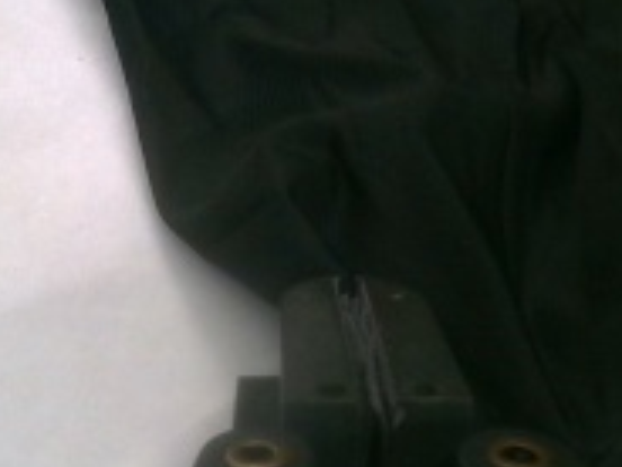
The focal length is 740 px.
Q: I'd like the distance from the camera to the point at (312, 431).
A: Approx. 0.076 m
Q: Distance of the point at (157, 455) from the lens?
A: Approx. 0.118 m
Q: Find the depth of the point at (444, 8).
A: Approx. 0.170 m
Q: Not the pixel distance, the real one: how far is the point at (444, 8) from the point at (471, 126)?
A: Approx. 0.034 m
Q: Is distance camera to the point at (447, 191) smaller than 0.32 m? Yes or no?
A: Yes
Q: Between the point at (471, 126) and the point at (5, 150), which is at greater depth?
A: The point at (471, 126)
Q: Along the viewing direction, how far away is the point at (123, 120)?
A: Approx. 0.131 m
